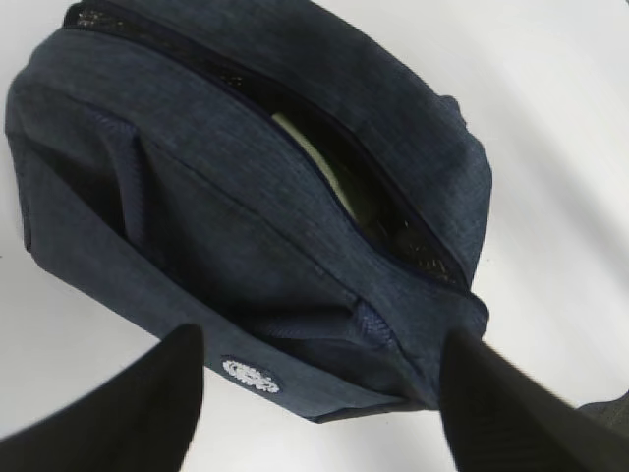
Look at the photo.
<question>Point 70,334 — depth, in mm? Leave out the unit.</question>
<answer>309</answer>
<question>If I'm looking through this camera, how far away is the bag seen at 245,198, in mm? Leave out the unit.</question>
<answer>171</answer>
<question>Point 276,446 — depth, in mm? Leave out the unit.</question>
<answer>325</answer>
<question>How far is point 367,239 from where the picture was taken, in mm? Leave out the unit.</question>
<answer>191</answer>
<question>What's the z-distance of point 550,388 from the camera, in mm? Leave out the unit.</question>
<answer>403</answer>
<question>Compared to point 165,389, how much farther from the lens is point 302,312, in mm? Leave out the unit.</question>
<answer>111</answer>
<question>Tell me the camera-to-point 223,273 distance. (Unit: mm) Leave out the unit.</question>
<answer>211</answer>
